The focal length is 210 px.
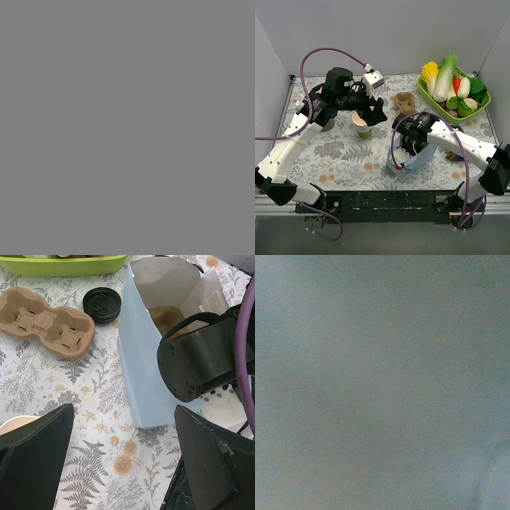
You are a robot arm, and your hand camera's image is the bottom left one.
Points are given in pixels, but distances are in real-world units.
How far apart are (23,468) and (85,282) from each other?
0.55 m

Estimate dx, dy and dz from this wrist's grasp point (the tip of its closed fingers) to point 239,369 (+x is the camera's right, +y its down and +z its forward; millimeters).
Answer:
(84, -29, 1)

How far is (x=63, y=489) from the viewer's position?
433 mm

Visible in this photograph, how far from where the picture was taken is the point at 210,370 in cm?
14.7

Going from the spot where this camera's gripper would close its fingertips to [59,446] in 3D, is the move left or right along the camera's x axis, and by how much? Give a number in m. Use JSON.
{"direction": "left", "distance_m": 0.037}

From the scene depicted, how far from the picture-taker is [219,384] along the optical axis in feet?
0.56

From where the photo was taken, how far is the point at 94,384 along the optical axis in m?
0.49

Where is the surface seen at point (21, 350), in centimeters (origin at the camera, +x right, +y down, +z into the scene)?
(-24.8, -7.4, 48.4)

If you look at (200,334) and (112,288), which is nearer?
(200,334)

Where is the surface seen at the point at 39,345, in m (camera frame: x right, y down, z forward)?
(-0.209, -0.088, 0.492)

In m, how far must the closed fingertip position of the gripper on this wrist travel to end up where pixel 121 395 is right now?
0.34

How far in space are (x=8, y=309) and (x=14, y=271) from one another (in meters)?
0.12

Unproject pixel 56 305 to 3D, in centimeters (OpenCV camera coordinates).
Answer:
(-17.7, -19.2, 51.9)

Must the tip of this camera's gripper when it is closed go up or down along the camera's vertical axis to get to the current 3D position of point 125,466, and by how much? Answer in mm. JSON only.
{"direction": "down", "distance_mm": 167}

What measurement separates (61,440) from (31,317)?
0.44 metres

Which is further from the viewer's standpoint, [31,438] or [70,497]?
[70,497]

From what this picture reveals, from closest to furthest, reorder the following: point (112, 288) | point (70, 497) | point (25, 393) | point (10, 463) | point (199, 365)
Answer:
point (10, 463) → point (199, 365) → point (70, 497) → point (25, 393) → point (112, 288)

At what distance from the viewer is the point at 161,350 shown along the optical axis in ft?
0.61

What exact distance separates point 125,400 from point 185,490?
0.25 meters

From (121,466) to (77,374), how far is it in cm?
23.1

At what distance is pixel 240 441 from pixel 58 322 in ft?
1.52

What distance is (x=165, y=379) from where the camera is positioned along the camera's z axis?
19.8 cm

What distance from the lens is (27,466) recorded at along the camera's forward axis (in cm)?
8.0

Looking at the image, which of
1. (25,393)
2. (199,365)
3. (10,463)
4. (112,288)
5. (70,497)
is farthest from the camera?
(112,288)

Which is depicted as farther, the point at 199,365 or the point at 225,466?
the point at 199,365

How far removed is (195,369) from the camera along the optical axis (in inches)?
5.98

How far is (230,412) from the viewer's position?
0.894 ft
